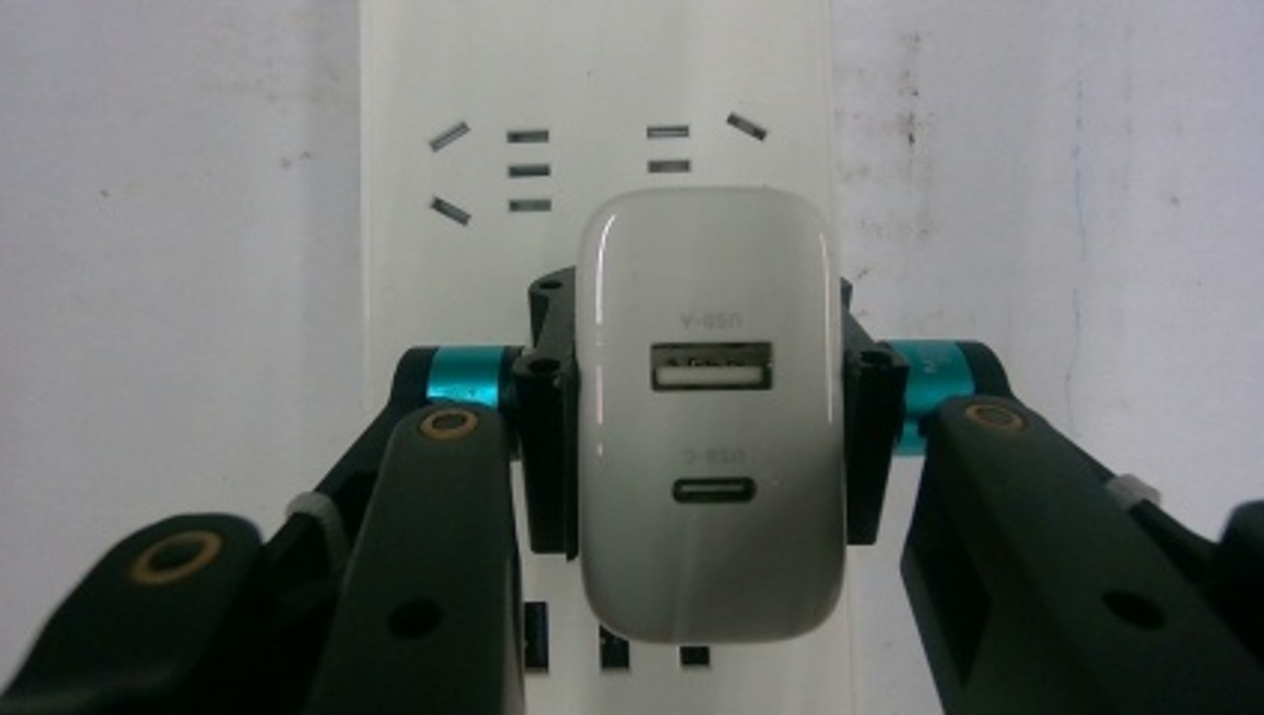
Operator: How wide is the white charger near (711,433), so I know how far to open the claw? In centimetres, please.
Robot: The true width of the white charger near (711,433) is 3.3 centimetres.
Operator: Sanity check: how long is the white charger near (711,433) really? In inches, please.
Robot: Measured along its longest side, the white charger near (711,433) is about 2.3 inches.
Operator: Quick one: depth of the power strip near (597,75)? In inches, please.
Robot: The power strip near (597,75) sits 4.6 inches from the camera.
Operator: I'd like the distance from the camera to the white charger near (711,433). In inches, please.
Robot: The range from the camera to the white charger near (711,433) is 3.2 inches.
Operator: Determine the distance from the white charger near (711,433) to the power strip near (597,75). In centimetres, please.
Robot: Measured point to point, the white charger near (711,433) and the power strip near (597,75) are 7.3 centimetres apart.
